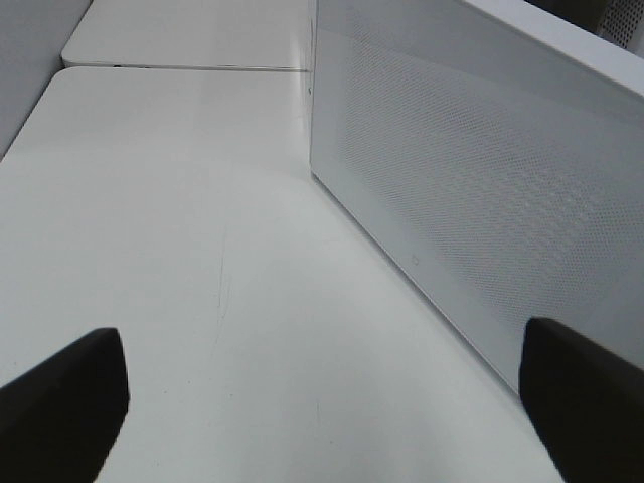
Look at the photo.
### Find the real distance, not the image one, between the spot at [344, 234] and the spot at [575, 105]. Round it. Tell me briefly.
About 0.25 m, straight-line.

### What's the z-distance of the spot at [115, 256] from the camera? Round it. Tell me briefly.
The depth is 0.42 m.

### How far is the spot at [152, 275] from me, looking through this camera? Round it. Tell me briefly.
It's roughly 0.41 m from the lens.

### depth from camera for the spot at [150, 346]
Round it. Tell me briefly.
The depth is 0.36 m.

